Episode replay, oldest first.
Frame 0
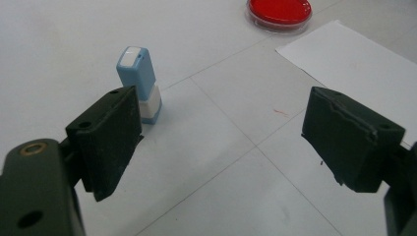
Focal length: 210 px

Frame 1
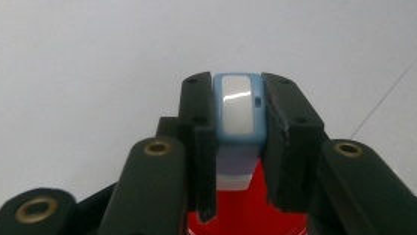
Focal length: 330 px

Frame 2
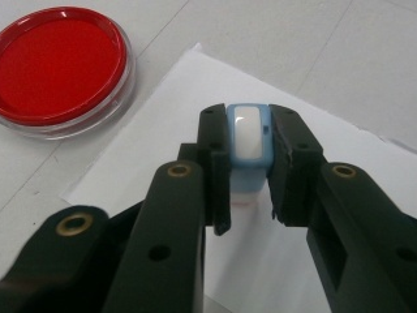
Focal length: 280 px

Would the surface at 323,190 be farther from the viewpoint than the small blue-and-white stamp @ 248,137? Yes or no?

No.

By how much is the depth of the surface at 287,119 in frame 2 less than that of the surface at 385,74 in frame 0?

118 mm.

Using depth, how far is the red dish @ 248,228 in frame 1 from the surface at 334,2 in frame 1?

166 mm.

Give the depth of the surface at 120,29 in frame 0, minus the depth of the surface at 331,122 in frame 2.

101 mm.

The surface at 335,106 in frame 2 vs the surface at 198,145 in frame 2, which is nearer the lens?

The surface at 198,145 in frame 2.

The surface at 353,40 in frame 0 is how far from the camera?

248 mm.

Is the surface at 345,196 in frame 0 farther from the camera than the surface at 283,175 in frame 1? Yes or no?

Yes.

